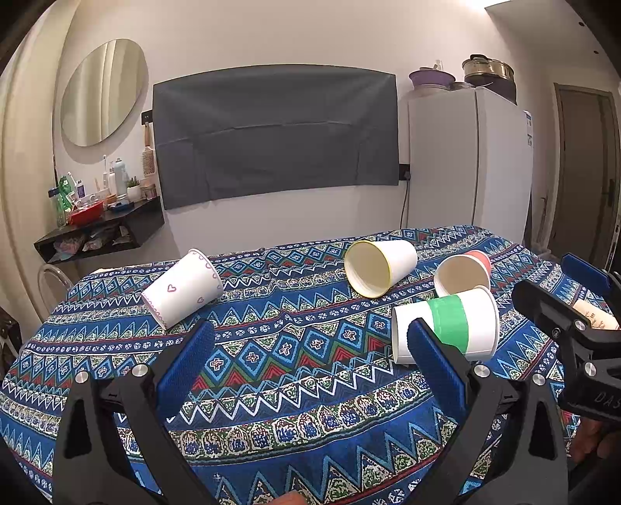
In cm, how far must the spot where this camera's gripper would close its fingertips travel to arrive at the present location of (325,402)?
8.9

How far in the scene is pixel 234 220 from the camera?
3.369 ft

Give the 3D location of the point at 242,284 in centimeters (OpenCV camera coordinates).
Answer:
(-9.7, 4.5, 33.9)

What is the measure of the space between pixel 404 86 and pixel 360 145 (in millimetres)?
444

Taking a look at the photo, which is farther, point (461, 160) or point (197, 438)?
point (461, 160)

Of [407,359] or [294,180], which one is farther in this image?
[294,180]

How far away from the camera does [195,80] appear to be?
2.432ft

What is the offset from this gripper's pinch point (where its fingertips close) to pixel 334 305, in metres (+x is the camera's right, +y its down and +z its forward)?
(0.031, 0.029, 0.155)

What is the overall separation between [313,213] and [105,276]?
89.8 centimetres

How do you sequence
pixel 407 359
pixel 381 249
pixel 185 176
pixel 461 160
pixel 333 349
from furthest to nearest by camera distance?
pixel 185 176, pixel 461 160, pixel 381 249, pixel 333 349, pixel 407 359

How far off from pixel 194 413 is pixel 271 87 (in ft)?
3.56

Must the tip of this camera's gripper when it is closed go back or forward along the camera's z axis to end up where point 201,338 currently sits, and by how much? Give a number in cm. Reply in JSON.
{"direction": "back", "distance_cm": 3.6}

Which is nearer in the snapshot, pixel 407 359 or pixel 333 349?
pixel 407 359

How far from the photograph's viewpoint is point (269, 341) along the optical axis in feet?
0.76

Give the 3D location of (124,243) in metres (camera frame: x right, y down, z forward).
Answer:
(-0.696, -0.035, 0.703)

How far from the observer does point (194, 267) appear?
25.6cm

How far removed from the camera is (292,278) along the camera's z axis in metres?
0.34

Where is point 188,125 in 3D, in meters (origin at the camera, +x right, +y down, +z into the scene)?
(-0.512, -0.538, 0.816)

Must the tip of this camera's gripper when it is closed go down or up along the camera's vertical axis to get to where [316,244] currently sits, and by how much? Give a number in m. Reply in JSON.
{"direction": "up", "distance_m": 0.052}

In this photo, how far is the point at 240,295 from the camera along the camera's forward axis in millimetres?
311

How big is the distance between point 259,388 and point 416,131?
1.23m

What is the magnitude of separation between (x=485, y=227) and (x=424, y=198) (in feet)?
1.23

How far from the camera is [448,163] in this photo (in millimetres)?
843

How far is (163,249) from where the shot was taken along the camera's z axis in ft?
3.25

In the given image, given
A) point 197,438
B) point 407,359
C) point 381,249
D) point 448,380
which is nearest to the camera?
point 448,380

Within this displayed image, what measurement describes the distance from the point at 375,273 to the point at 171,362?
0.26m

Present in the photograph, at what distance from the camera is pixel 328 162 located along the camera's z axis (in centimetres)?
102.1
